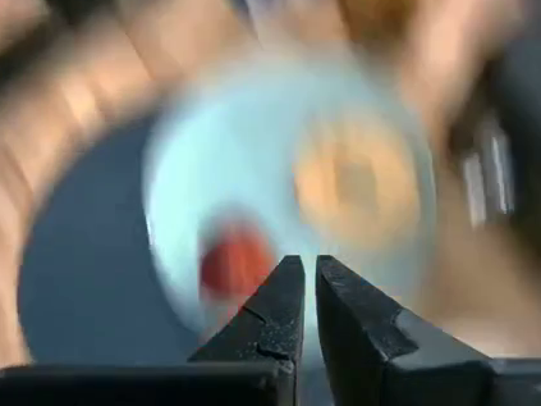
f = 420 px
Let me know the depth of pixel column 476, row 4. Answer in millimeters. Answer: Approximately 379 mm
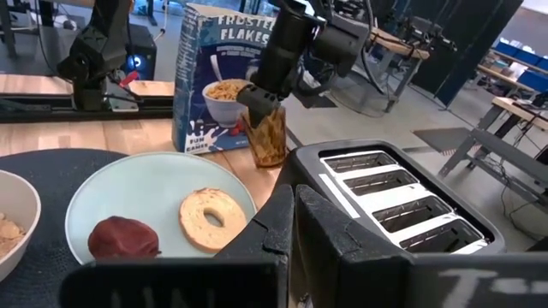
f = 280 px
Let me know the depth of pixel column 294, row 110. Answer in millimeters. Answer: Approximately 2827 mm
